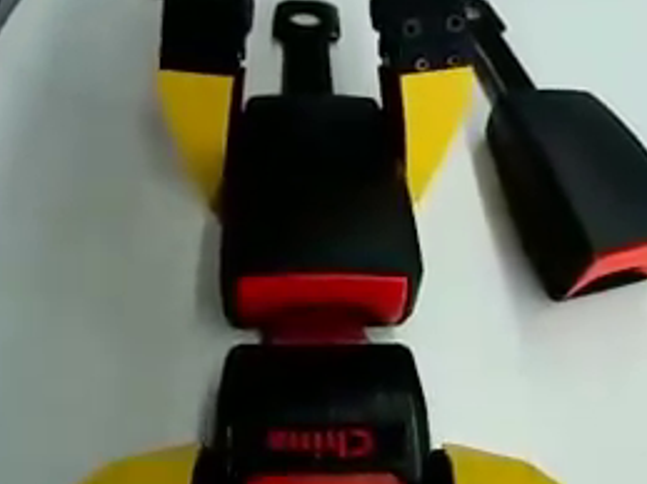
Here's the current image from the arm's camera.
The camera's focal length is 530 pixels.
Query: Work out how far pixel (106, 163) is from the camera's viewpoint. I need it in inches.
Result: Depth: 7.2in.
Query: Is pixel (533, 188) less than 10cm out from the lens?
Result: no
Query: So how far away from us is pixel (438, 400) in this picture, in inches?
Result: Looks like 5.8in.
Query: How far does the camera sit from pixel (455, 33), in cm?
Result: Its depth is about 14.5cm.
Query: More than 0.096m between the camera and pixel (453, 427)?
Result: yes
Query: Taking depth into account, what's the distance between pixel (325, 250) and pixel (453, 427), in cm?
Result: Around 6.4cm.
